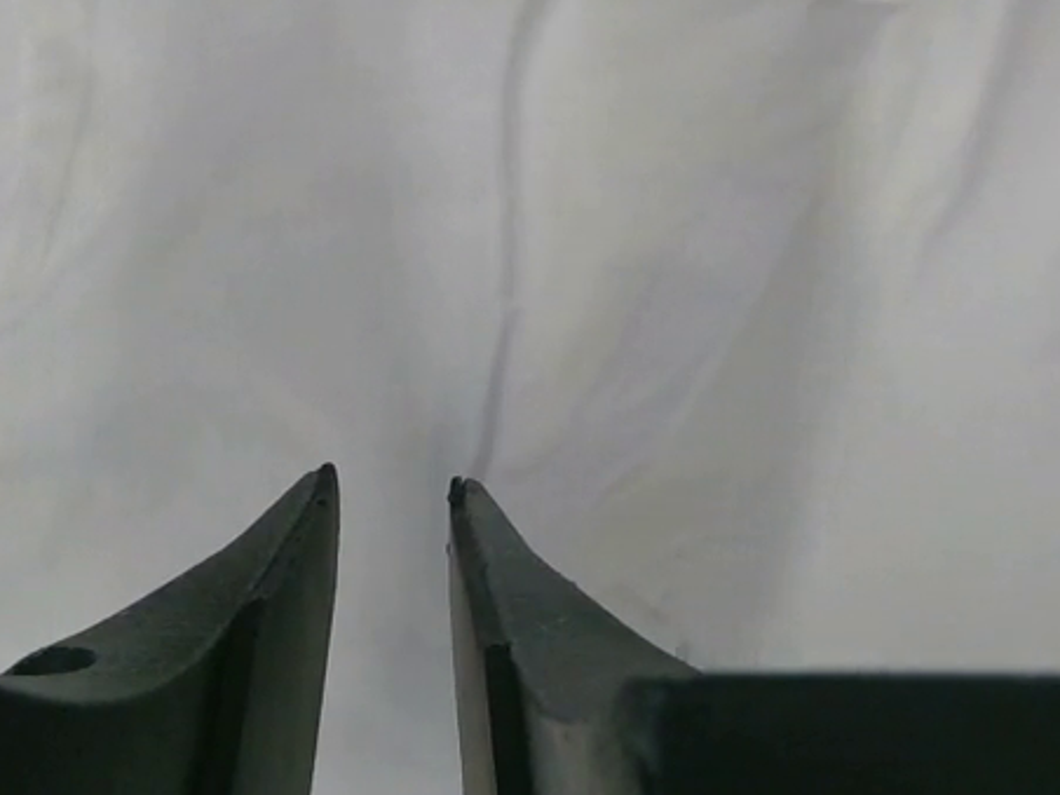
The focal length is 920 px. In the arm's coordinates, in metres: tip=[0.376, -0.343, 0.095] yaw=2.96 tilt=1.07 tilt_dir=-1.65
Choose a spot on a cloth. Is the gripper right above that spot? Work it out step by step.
Cloth: pixel (695, 184)
Spot straight below the gripper: (466, 520)
Error right in the image: about 0.057 m
Error up in the image: about 0.084 m
Image right, in the arm's axes = (cos(yaw), sin(yaw)) = (cos(2.96), sin(2.96)) = (-0.984, 0.181)
Image up, in the arm's axes = (-sin(yaw), cos(yaw)) = (-0.181, -0.984)
Move = error right * image right + error up * image up = 0.057 * (-0.984, 0.181) + 0.084 * (-0.181, -0.984) = (-0.071, -0.072) m
New position = tip + move = (0.376, -0.343) + (-0.071, -0.072) = (0.305, -0.415) m
Distance to move = sqrt((-0.071)^2 + (-0.072)^2) = 0.101 m
Lined up (within 0.02 m)? 0.101 >= 0.02, so no
